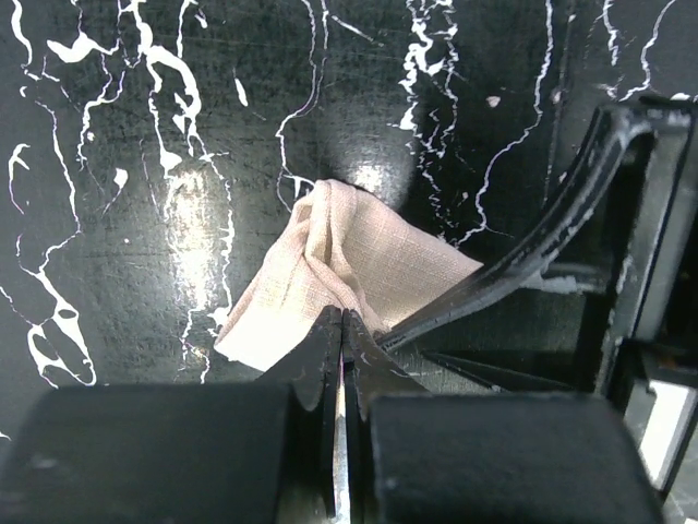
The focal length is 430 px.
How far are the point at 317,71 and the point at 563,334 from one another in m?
0.13

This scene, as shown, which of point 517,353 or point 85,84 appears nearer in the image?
point 517,353

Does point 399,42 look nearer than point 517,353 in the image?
No

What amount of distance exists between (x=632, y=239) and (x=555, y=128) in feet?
0.37

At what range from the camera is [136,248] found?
0.586ft

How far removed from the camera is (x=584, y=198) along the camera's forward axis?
0.289ft

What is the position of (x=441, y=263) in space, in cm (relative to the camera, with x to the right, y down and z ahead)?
(3.7, -0.1, 17.5)

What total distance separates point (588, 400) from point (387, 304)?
0.14m

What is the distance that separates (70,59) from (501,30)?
0.544ft

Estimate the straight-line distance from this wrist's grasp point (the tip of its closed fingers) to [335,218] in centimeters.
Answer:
4.1

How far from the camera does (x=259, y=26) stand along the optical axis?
6.29 inches

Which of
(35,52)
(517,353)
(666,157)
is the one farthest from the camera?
(35,52)

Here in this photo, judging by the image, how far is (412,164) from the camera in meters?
0.18

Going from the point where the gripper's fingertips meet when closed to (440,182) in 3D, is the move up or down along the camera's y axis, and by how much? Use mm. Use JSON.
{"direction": "up", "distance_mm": 55}

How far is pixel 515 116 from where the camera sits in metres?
0.18

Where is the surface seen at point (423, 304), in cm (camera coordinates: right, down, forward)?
(3.0, 1.6, 17.8)

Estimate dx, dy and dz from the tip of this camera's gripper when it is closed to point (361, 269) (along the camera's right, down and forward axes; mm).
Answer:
(6, -18, 23)

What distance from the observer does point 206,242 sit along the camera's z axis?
0.18 metres

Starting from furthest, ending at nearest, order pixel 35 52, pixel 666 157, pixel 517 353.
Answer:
pixel 35 52 > pixel 517 353 > pixel 666 157

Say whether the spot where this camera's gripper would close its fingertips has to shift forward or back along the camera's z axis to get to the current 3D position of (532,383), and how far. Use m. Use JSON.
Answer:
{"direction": "back", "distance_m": 0.029}

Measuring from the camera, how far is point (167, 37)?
158 mm

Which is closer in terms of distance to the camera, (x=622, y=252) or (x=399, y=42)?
(x=622, y=252)

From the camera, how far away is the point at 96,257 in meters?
0.18

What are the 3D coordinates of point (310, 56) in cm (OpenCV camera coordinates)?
(-1.6, -8.1, 16.4)

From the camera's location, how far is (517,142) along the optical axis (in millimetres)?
180

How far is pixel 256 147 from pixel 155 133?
0.130 ft

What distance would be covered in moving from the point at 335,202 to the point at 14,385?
0.551ft
